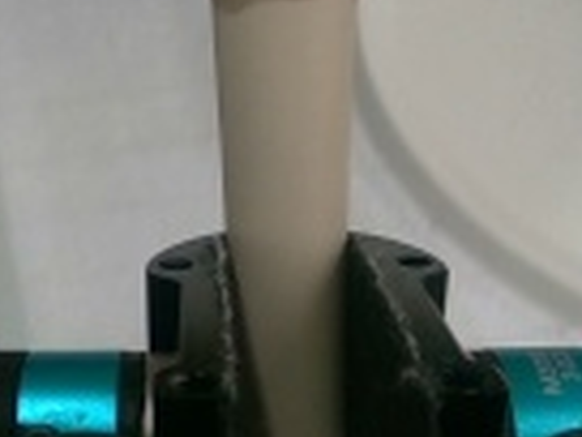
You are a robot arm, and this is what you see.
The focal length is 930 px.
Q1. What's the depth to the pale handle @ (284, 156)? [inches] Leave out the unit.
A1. 3.4

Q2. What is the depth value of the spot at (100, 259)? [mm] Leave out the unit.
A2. 237

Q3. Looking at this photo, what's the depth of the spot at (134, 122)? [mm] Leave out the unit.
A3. 266

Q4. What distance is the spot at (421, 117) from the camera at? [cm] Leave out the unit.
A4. 27.2

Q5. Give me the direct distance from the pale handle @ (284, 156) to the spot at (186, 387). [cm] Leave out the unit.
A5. 2.6

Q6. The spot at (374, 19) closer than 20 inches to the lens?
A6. Yes

